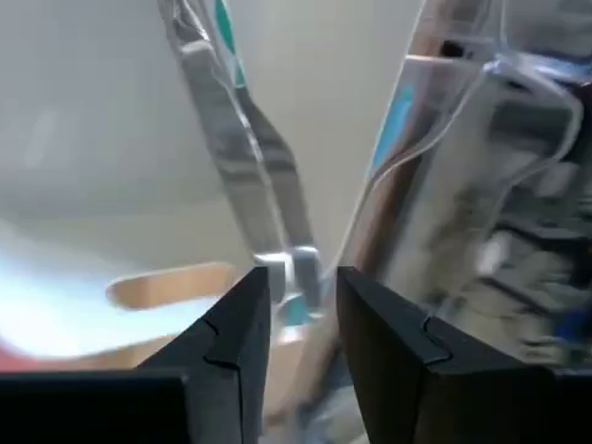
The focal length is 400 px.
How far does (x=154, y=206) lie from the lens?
0.201 m

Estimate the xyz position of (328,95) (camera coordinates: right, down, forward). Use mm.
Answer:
(14, -57, 181)

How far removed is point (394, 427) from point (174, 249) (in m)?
0.175

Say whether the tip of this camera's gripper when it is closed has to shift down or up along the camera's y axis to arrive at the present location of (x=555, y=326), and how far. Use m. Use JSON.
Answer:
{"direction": "down", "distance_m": 0.655}

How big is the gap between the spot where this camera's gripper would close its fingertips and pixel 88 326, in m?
0.076

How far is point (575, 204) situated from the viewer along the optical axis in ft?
8.357

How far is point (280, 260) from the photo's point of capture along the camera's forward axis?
17.4 centimetres

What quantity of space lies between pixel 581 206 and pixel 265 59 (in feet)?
9.521

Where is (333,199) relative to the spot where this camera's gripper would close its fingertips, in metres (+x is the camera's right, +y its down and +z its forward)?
(0.013, -0.028, 0.074)

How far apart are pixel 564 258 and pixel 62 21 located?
306.3 cm

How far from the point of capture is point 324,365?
0.425m

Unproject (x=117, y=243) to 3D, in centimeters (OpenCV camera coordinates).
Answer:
(-8.8, 1.1, 19.4)

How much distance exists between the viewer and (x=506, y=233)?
2914 mm

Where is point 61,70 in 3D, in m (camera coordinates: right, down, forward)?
(-0.090, -0.058, 0.147)

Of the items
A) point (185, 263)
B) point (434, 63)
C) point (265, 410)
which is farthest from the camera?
point (265, 410)

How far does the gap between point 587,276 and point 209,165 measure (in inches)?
116.25

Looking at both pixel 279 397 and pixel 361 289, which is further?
pixel 279 397

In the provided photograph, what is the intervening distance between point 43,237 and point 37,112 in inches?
2.06

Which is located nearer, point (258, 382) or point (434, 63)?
point (258, 382)

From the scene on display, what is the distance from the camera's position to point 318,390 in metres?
0.434

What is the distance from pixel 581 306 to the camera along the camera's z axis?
2.547 m

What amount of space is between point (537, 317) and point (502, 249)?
49.5cm

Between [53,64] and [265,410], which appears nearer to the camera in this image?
[53,64]

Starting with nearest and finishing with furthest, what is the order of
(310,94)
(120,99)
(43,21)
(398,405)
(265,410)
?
1. (398,405)
2. (43,21)
3. (120,99)
4. (310,94)
5. (265,410)

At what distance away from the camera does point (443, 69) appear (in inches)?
12.55

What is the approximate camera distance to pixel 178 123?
0.190 meters

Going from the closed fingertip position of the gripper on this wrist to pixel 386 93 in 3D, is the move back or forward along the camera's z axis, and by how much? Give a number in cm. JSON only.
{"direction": "forward", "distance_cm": 5.3}
